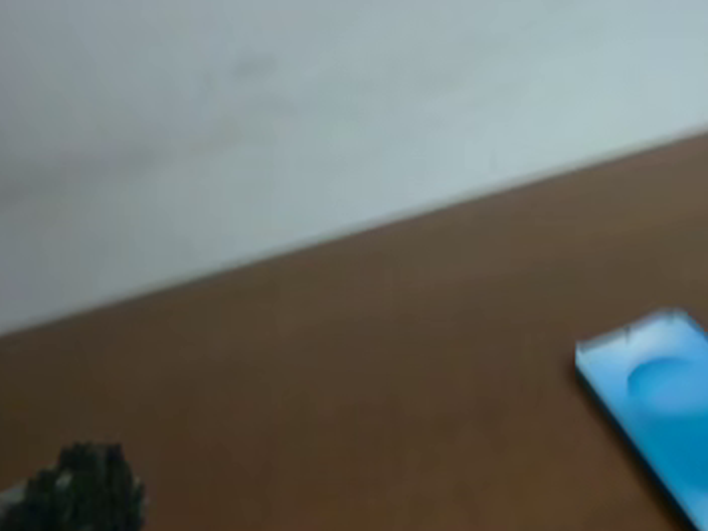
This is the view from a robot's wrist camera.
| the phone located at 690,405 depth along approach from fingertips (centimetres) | 19.0 |
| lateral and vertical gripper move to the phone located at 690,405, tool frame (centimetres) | 12.3 to the right, 14.6 down |
